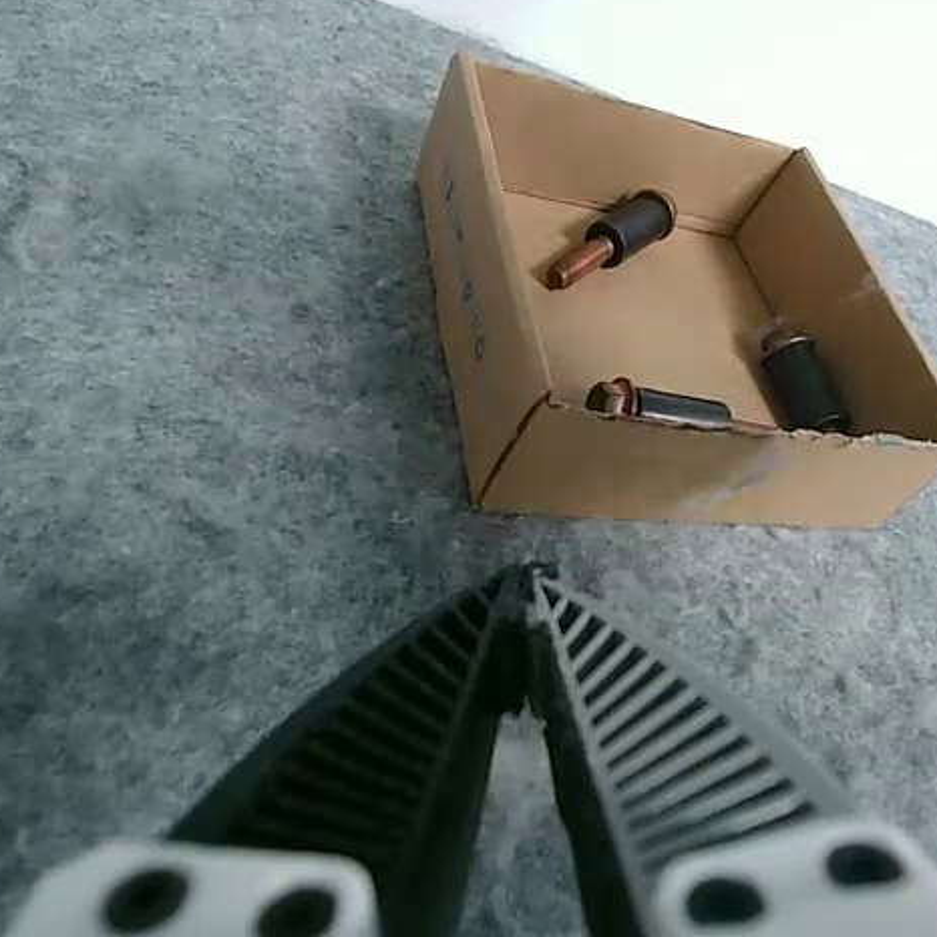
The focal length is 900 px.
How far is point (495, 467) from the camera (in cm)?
23.6
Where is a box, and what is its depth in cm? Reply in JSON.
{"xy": [467, 272], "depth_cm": 26.6}
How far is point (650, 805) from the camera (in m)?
0.085
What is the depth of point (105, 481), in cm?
21.1
